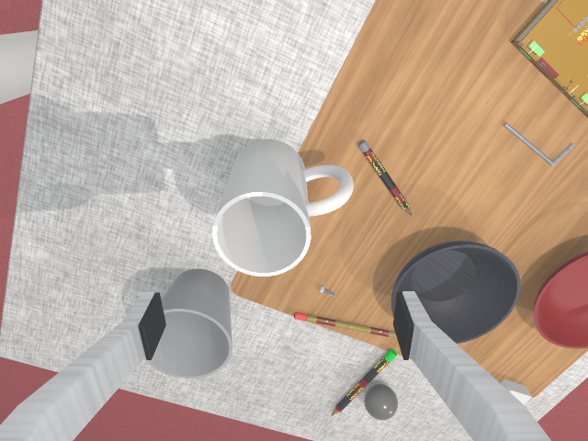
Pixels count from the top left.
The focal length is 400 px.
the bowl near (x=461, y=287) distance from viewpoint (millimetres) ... 429
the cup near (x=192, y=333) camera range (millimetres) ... 424
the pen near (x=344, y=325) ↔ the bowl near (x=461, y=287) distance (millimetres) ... 132
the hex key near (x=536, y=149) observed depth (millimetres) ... 357
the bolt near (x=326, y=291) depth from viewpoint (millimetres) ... 430
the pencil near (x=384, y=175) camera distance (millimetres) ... 364
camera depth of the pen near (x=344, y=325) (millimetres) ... 450
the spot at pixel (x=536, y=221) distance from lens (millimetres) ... 396
